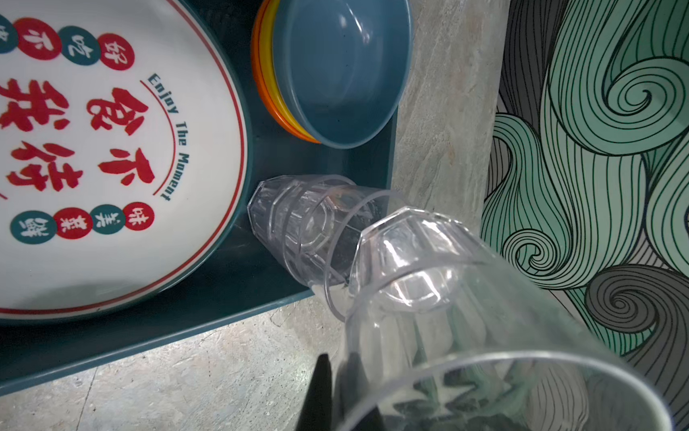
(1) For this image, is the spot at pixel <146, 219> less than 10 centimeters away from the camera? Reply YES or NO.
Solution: NO
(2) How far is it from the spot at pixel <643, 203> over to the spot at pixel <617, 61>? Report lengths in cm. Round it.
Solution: Close to 22 centimeters.
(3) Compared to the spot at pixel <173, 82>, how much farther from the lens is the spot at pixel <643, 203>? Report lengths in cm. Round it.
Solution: Something like 29 centimeters.
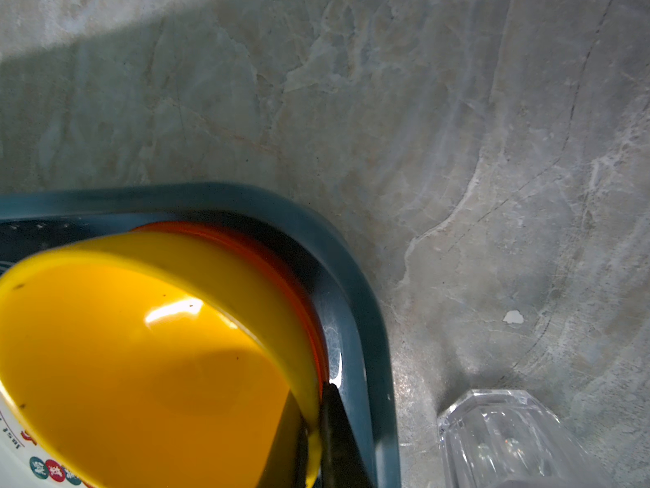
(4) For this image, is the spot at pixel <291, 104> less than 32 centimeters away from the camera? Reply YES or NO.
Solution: YES
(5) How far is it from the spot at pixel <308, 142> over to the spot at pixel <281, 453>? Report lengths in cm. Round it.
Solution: Close to 12 centimeters.
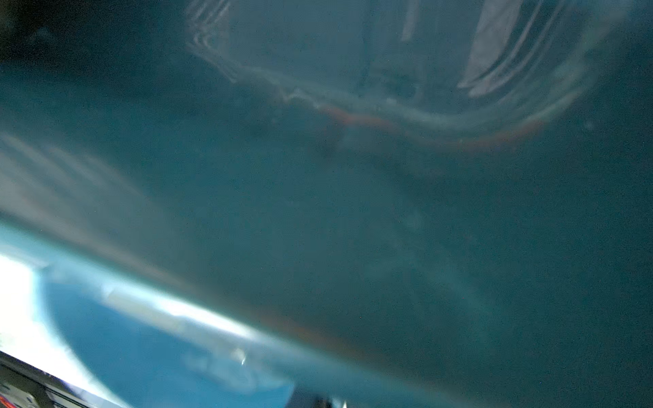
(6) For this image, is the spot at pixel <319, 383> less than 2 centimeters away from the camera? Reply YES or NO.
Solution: NO
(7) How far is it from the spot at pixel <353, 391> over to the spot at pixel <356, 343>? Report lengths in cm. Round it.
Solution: Close to 3 centimeters.
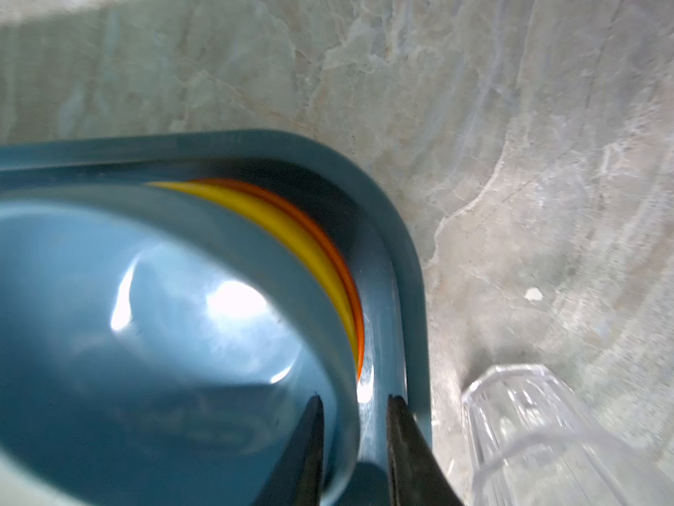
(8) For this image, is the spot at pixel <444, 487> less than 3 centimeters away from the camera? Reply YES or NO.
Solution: NO
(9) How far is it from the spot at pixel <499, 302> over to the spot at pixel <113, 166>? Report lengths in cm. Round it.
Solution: Close to 18 centimeters.
